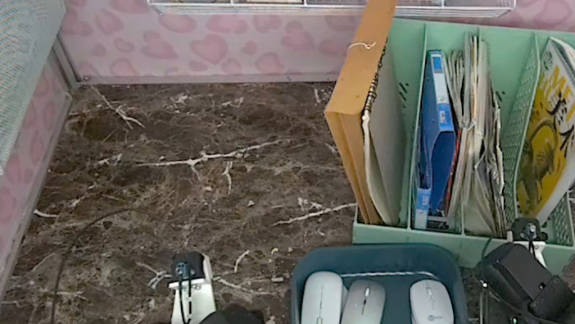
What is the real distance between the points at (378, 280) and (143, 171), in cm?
46.2
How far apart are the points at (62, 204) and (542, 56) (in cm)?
82.7
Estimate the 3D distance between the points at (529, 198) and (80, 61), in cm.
90.7
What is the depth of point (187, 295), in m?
0.653
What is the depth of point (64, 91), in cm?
125.6
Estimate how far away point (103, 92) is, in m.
1.220
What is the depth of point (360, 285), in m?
0.928
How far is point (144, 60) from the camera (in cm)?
123.5
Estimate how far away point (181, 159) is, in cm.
111.2
